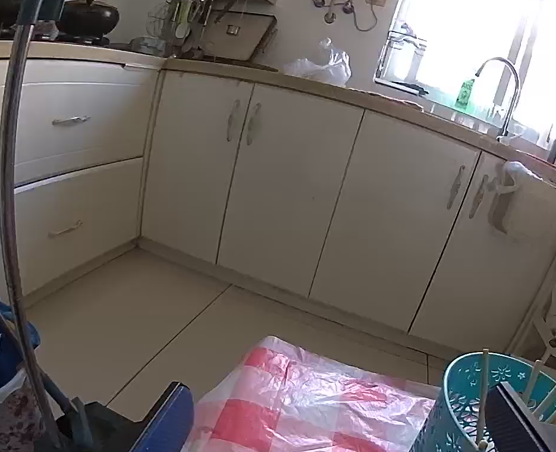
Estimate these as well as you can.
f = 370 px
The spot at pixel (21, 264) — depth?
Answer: about 88.0 cm
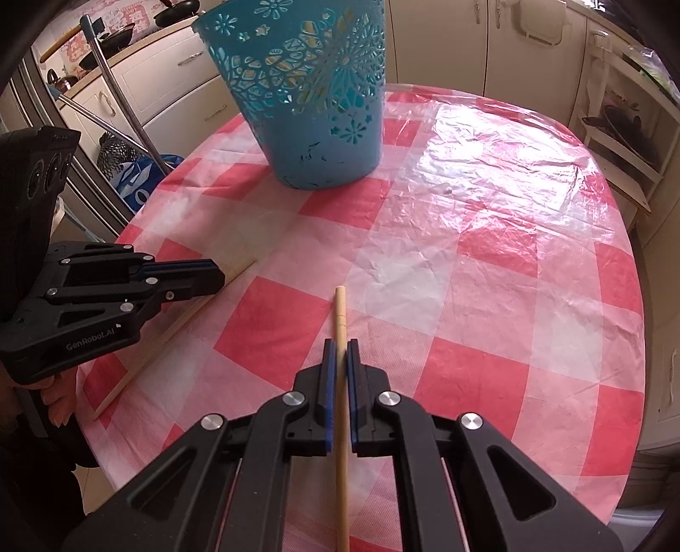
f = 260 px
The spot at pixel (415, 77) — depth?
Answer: about 80.5 cm
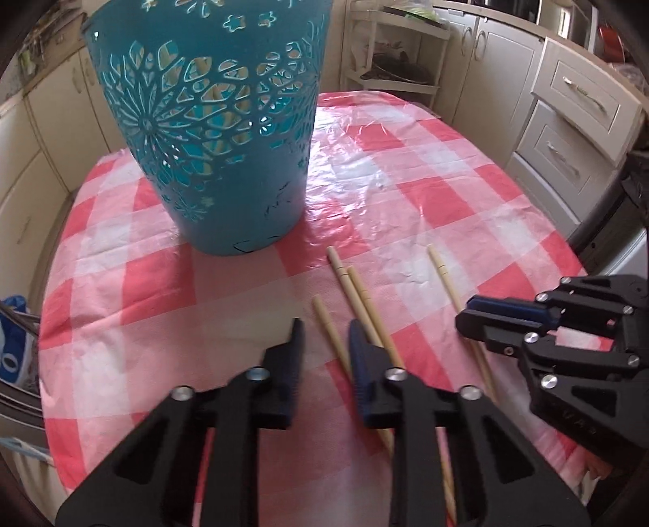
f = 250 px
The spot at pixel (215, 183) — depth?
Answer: about 10.4 cm
